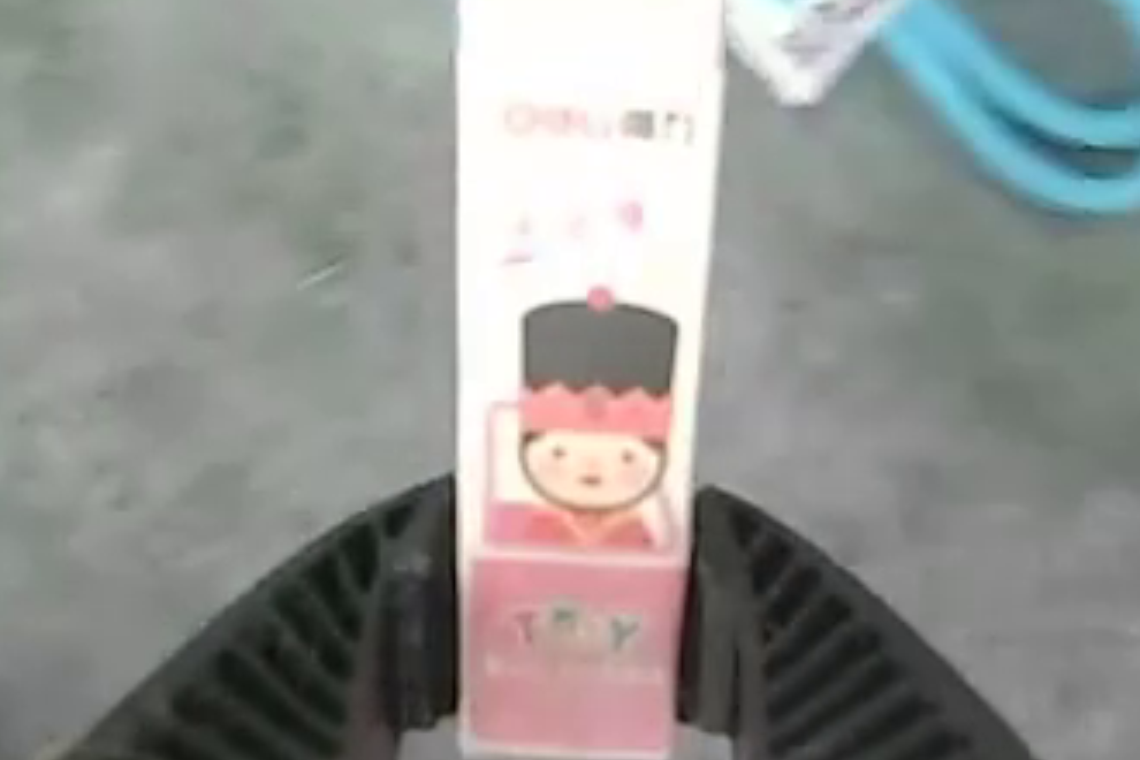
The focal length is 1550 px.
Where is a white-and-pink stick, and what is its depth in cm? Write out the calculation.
Location: (582, 257)
Edge pixels: (457, 326), (699, 326)
Span in pixels = 699 - 457 = 242 px
Real span ≈ 1.7 cm
Depth = focal length · real span / span in pixels = 1550 · 1.7 / 242 = 10.9 cm
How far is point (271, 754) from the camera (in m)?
0.10
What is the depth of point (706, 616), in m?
0.12
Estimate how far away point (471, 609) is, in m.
0.12
